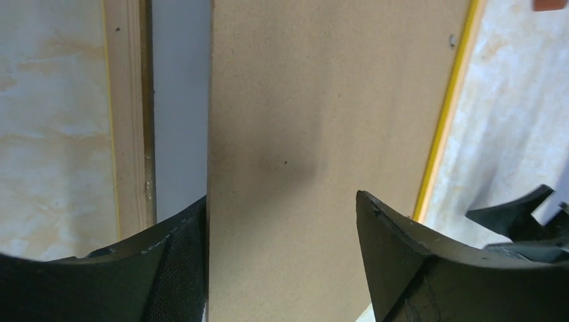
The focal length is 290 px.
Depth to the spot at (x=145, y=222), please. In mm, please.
198

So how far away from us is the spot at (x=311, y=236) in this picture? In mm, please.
170

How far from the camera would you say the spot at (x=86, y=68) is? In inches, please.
6.1

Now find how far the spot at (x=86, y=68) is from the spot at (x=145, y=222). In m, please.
0.102

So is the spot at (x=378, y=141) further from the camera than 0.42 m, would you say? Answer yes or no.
no

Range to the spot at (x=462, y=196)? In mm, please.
452

